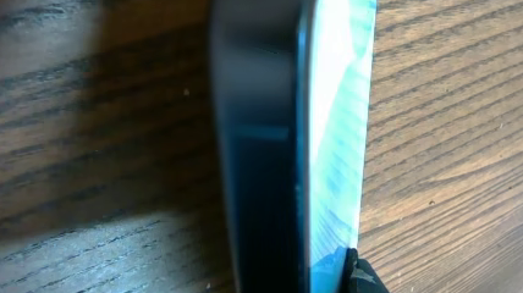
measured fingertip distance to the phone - 7 cm
